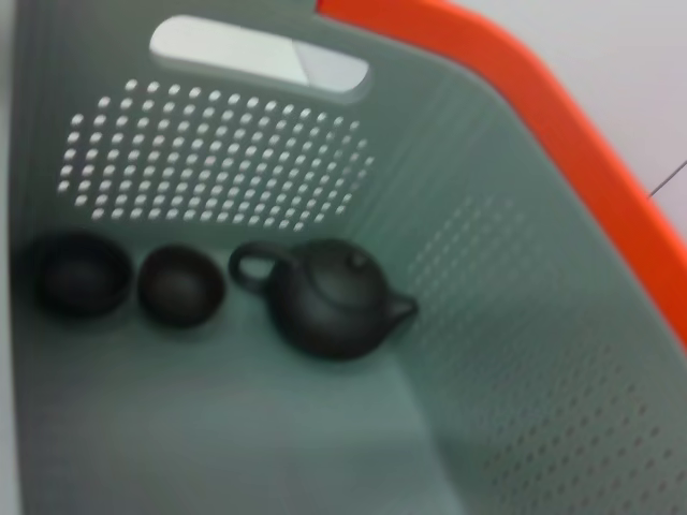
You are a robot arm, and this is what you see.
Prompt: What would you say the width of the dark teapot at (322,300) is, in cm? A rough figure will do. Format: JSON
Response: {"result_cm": 8}

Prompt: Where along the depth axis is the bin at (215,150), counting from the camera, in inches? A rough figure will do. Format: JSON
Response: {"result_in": 14}

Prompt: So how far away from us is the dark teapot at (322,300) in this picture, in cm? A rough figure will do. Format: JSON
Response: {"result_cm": 37}

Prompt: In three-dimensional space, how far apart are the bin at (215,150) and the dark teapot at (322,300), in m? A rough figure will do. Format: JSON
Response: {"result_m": 0.10}

